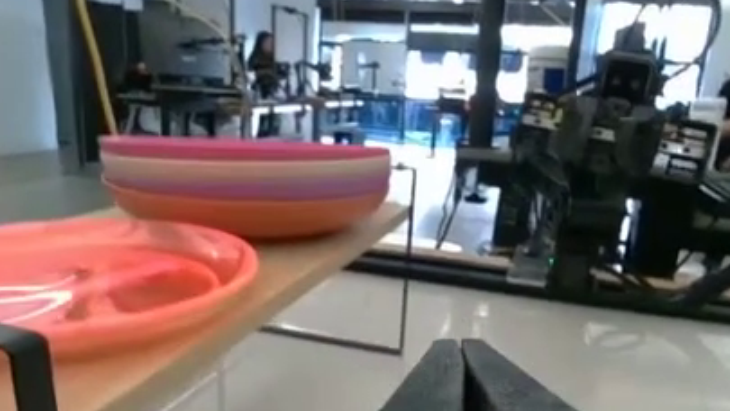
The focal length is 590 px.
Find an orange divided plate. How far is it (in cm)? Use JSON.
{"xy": [262, 220], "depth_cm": 33.9}
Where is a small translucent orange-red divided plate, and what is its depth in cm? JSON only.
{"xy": [105, 283], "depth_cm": 26.8}
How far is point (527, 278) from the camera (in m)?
0.762
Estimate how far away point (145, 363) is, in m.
0.204
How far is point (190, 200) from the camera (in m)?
0.329
